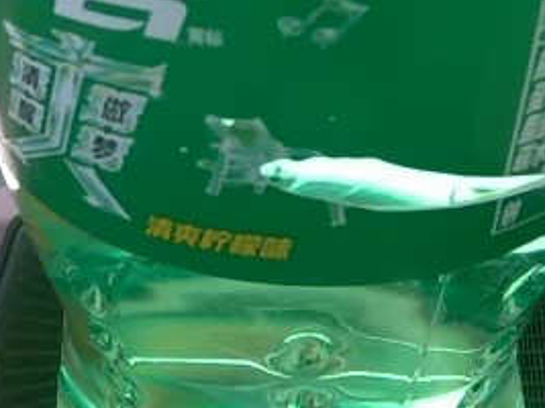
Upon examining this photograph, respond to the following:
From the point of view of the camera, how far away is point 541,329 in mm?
85

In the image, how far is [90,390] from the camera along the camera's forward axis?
0.265ft

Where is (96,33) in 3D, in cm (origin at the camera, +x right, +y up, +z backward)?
(-1.3, 1.2, -5.6)

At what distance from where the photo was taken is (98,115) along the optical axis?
0.059 metres

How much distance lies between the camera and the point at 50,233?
0.224 ft

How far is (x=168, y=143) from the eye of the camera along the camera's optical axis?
59 mm

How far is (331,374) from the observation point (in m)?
0.073

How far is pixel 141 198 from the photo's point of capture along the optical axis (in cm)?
6.2

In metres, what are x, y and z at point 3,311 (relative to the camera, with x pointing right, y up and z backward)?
(-0.024, -0.009, -0.070)

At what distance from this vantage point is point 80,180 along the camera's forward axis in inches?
2.46

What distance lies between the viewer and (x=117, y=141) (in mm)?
60

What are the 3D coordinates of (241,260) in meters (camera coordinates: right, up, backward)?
(-0.003, -0.004, -0.064)
